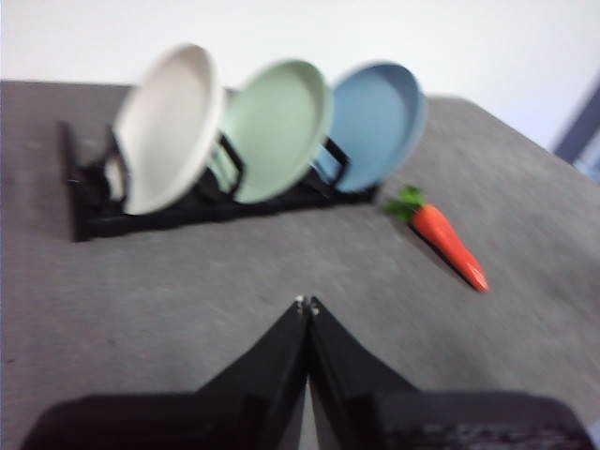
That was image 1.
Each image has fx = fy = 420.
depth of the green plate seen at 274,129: 56.3 cm
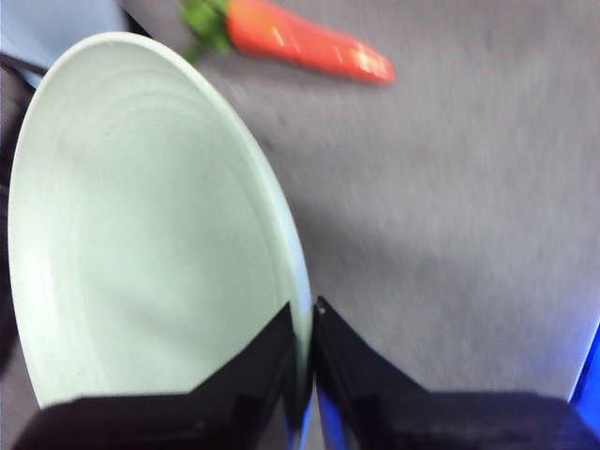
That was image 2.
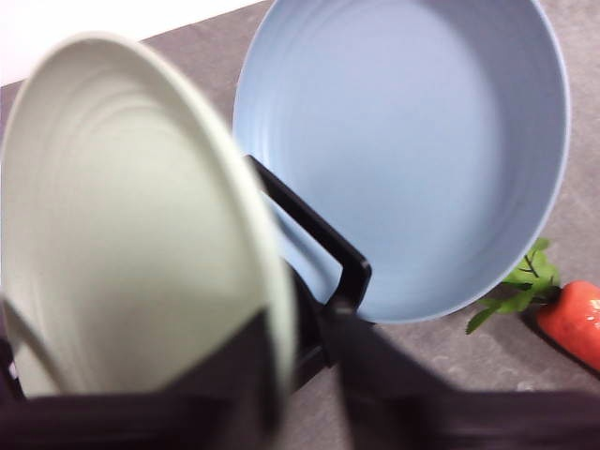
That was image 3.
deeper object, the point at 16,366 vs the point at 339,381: the point at 16,366
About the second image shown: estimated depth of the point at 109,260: 21.7 cm
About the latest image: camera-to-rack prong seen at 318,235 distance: 23.6 cm
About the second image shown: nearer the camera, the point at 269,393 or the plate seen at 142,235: the point at 269,393
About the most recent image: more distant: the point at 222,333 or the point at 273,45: the point at 273,45
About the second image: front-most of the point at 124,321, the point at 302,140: the point at 124,321
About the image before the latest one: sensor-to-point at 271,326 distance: 10.9 cm
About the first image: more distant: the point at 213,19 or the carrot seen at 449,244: the point at 213,19
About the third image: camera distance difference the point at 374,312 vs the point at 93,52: 8.3 cm
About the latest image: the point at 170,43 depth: 50.6 cm
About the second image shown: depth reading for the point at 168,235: 19.5 cm
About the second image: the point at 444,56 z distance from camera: 32.9 cm
